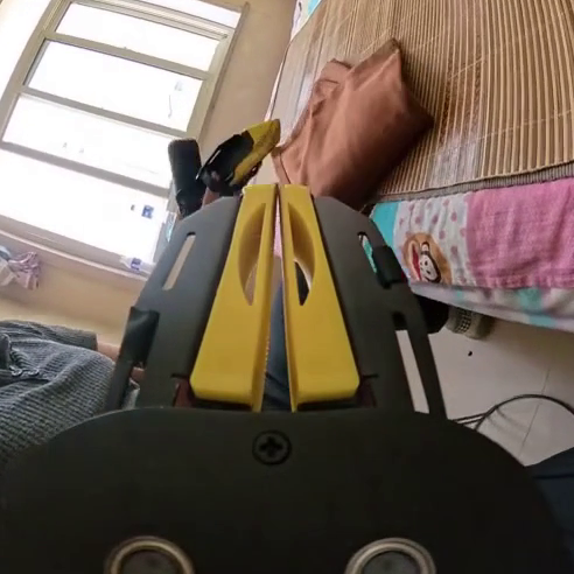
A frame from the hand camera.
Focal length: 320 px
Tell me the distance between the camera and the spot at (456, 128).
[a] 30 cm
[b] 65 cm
[a] 30 cm
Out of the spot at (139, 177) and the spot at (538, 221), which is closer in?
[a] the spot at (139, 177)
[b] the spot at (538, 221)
[b] the spot at (538, 221)
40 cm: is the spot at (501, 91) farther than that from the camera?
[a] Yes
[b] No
[b] No
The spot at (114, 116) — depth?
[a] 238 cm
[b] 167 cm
[b] 167 cm
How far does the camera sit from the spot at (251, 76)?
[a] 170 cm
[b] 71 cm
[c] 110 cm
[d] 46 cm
[a] 170 cm
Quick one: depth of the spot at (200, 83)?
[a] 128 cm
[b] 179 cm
[b] 179 cm
